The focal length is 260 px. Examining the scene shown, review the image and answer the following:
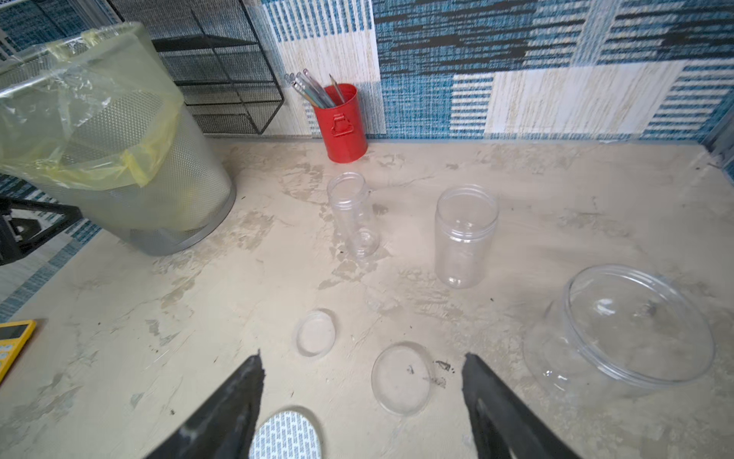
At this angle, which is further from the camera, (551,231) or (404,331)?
(551,231)

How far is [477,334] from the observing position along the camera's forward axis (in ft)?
1.010

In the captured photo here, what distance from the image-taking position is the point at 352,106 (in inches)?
18.99

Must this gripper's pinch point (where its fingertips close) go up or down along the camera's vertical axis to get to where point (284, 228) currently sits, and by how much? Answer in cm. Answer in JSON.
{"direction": "up", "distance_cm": 4.8}

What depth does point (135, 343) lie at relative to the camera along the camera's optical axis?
0.386 metres

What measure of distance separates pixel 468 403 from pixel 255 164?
636 millimetres

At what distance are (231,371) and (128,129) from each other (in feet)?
1.085

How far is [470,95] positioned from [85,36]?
2.127ft

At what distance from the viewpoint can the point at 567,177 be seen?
0.418 metres

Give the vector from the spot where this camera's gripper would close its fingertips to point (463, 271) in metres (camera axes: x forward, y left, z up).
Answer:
(0.215, -0.121, 0.001)

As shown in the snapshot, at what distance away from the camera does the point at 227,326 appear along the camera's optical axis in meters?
0.375

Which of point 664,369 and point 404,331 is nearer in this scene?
point 664,369

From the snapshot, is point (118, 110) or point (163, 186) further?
point (163, 186)

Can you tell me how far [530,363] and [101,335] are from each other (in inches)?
23.94

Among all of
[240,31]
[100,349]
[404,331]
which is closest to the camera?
[404,331]

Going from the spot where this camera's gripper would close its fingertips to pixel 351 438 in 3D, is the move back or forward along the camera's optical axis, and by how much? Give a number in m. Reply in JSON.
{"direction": "forward", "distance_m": 0.177}

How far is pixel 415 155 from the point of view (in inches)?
20.79

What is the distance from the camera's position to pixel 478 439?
8.4 cm

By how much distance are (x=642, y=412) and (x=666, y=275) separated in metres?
0.159

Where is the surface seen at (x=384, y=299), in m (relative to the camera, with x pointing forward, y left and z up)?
(0.357, -0.029, -0.093)

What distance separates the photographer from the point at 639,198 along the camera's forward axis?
374 millimetres

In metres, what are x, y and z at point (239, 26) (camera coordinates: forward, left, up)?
(0.523, 0.250, 0.379)

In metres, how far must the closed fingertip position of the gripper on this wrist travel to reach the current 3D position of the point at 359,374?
0.241

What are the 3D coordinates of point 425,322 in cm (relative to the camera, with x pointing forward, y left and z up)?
(32.9, -8.0, -11.3)

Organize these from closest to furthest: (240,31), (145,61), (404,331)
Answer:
(404,331) → (145,61) → (240,31)

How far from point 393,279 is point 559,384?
206mm

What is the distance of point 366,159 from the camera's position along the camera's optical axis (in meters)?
0.551
